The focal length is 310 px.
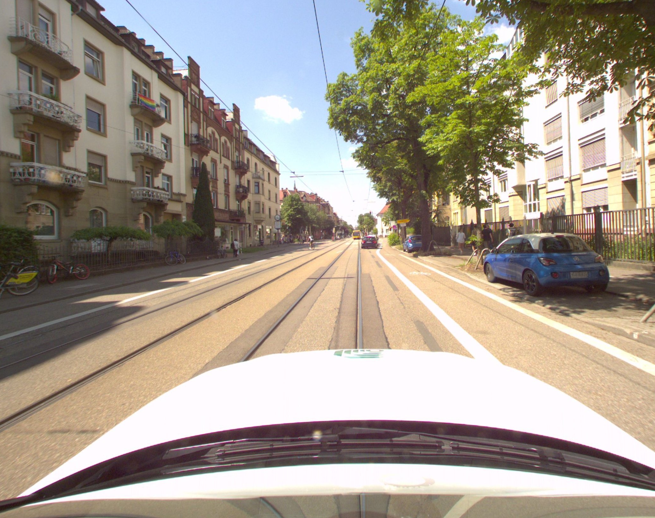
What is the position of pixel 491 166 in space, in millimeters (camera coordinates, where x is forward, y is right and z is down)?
(12984, 7416, -4090)

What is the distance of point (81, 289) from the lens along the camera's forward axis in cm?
1086

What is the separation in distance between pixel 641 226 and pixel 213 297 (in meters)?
13.0

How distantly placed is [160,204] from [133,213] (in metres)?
2.05

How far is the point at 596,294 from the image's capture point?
676 cm

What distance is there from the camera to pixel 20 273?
9797mm

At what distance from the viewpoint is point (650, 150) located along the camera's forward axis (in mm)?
13742

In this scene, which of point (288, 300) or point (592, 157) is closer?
point (288, 300)

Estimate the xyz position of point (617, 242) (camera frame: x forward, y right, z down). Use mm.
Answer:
(9817, 10103, -530)

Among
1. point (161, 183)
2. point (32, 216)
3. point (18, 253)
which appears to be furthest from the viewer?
point (161, 183)

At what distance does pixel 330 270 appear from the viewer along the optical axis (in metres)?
13.3

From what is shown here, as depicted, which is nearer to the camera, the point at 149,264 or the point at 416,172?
the point at 149,264

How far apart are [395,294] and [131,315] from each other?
5.76 m

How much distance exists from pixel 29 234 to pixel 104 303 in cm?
527

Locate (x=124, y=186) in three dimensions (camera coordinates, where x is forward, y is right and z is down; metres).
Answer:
(23.48, -14.62, -5.24)

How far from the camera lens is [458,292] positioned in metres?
7.85

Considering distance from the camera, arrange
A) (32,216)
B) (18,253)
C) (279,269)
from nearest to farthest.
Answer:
1. (18,253)
2. (279,269)
3. (32,216)

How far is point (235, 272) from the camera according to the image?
15.0 meters

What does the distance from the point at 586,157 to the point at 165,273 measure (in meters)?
25.5

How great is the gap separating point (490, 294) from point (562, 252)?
1877 mm

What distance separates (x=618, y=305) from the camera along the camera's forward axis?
568 centimetres

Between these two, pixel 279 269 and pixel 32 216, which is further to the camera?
pixel 32 216

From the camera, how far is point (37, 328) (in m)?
6.36
